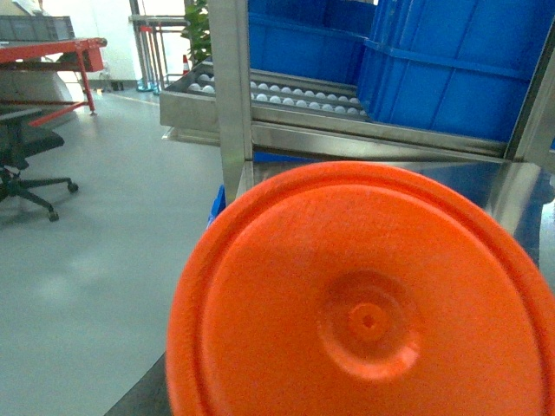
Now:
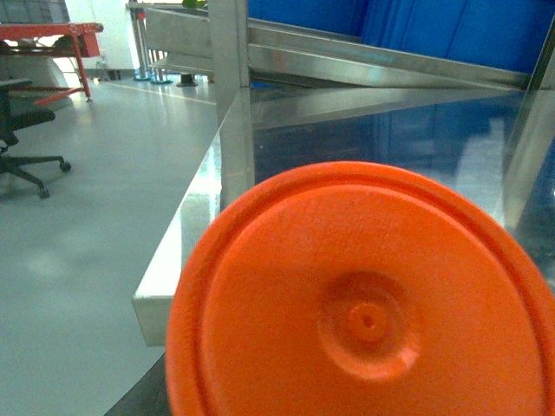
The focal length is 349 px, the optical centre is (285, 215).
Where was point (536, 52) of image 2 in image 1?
[512, 123]
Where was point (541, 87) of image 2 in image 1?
[515, 158]
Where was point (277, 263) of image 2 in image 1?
moved
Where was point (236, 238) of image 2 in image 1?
moved
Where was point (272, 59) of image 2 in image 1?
[273, 135]
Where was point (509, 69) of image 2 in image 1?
[488, 138]
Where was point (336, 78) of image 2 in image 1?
[331, 151]
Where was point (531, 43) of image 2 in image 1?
[507, 115]
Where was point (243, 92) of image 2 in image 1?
[247, 165]
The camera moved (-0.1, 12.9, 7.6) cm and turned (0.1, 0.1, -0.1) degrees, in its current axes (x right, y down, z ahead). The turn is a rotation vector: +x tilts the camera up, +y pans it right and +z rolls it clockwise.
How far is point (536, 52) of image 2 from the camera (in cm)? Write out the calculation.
Match in image 1: (512, 123)
Lens distortion: small
Corrected for the turn = (512, 123) rotated by (-0.1, -0.1, 0.1) degrees = (511, 124)
Disparity in y = 124 - 52 = 72 px
Pixels from centre = 124 - 215 = -91 px
Depth = (focal length × move down - pixels from centre × move ahead) / disparity = (349 × 12.9 - (-91) × 7.6) / 72 = (4502.1 - (-691.6)) / 72 = 5193.7 / 72 = 72.1 cm
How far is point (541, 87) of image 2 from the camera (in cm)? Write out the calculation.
Match in image 1: (515, 158)
Lens distortion: small
Corrected for the turn = (515, 158) rotated by (-0.1, -0.1, 0.1) degrees = (514, 159)
Disparity in y = 159 - 87 = 72 px
Pixels from centre = 159 - 215 = -56 px
Depth = (focal length × move down - pixels from centre × move ahead) / disparity = (349 × 12.9 - (-56) × 7.6) / 72 = (4502.1 - (-425.6)) / 72 = 4927.7 / 72 = 68.4 cm
